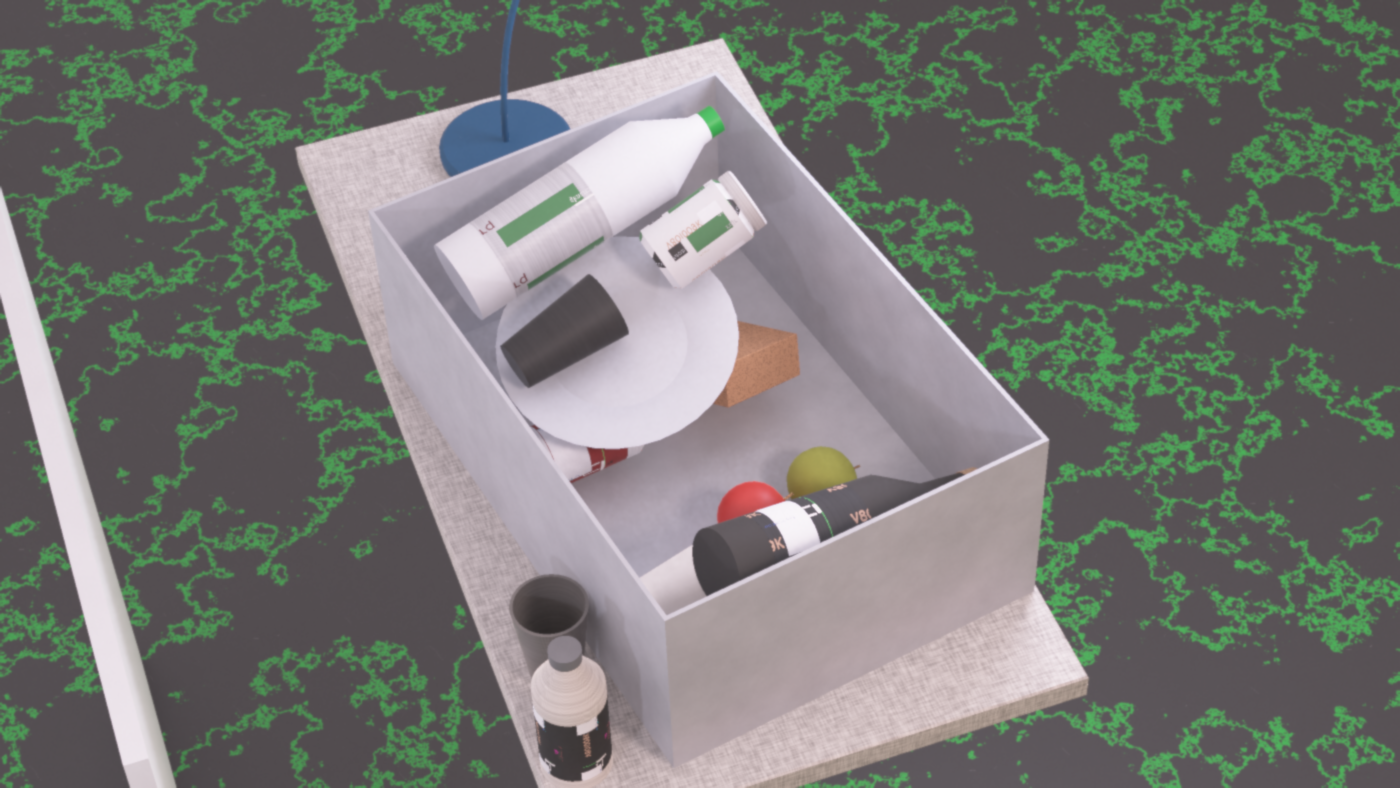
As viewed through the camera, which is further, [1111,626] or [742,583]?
[1111,626]

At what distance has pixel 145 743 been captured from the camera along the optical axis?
2.194 metres

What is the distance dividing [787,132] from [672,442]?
1.595 m

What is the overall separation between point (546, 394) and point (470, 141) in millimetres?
488

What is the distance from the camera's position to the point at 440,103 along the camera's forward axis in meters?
4.351

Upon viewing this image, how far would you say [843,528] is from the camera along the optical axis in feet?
8.069

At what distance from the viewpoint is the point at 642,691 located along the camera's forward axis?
2.486 metres

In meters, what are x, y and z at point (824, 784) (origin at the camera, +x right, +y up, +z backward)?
(0.158, -0.495, -3.443)

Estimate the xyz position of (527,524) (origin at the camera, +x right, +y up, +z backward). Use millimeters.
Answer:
(-166, -126, -2619)

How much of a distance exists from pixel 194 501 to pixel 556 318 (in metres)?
1.300

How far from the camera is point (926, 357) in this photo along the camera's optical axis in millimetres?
2620

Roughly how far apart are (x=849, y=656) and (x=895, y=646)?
5.5 cm

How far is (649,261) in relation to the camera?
273.9cm

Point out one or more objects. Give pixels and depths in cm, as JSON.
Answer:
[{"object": "bottle", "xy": [573, 209], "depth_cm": 267.3}]

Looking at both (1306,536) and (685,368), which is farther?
(1306,536)

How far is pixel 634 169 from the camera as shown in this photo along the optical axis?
268.5cm

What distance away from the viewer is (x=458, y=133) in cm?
306.8

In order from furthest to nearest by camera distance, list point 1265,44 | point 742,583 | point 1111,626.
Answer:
point 1265,44 > point 1111,626 > point 742,583
